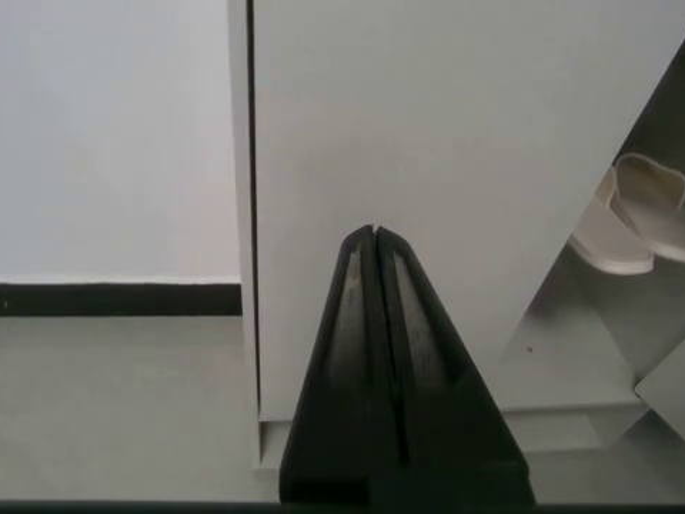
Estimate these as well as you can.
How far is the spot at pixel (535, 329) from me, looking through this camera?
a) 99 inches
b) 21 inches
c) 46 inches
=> b
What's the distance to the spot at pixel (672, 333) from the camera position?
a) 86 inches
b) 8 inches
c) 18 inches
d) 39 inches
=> c
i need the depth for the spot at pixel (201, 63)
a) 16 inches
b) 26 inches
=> a
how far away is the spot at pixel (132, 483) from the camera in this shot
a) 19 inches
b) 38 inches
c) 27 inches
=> a
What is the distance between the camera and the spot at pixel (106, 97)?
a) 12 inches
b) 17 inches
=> b
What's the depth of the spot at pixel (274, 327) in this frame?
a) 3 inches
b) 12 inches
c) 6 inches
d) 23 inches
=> b
